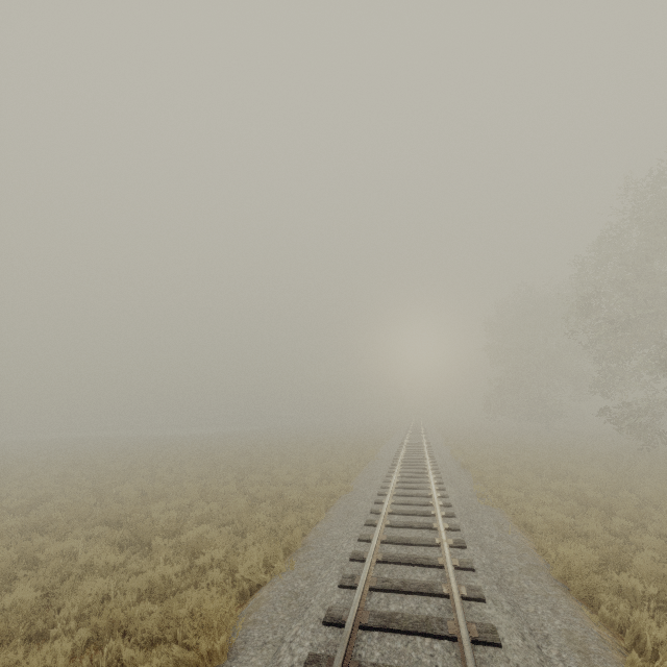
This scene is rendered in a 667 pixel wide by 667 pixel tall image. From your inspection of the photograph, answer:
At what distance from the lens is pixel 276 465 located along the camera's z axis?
21156mm

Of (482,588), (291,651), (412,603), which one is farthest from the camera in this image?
(482,588)

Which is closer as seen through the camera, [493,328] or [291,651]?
[291,651]

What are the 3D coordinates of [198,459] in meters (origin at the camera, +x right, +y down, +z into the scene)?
(-9.38, 8.73, 23.19)

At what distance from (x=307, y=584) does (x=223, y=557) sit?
2.96m

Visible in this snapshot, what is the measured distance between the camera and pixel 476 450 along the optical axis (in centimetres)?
2517

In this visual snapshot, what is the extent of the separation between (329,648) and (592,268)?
28221mm

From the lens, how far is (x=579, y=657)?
4.50m

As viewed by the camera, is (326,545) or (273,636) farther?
(326,545)

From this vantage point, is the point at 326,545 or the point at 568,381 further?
the point at 568,381

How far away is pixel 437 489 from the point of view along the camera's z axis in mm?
12766

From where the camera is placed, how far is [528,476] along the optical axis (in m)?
16.0

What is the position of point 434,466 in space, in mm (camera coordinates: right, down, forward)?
(5353, 7072, 17750)

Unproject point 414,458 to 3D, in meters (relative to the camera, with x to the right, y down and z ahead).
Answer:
(4.93, 7.60, 20.34)

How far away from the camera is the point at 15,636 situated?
4.97 metres

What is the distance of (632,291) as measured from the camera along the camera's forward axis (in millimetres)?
21578

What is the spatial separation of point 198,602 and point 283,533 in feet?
13.8

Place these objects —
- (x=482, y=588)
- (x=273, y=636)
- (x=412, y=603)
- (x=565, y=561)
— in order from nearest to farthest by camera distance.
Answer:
1. (x=273, y=636)
2. (x=412, y=603)
3. (x=482, y=588)
4. (x=565, y=561)

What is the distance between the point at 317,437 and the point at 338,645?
113 ft

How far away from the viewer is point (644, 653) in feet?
16.0
